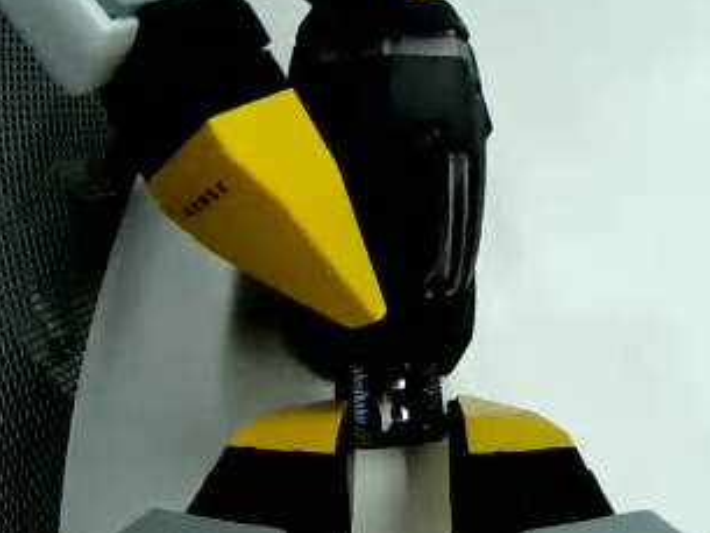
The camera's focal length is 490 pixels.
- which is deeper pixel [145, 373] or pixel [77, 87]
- Pixel [145, 373], by depth.
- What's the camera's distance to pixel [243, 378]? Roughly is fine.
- Close to 143mm.
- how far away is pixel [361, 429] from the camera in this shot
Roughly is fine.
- About 121mm.
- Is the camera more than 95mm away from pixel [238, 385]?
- yes
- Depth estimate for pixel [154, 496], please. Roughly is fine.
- It's roughly 122mm from the lens.
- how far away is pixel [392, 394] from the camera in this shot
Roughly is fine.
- Around 126mm.
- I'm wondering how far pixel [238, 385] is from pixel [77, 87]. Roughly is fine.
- Estimated: 101mm.
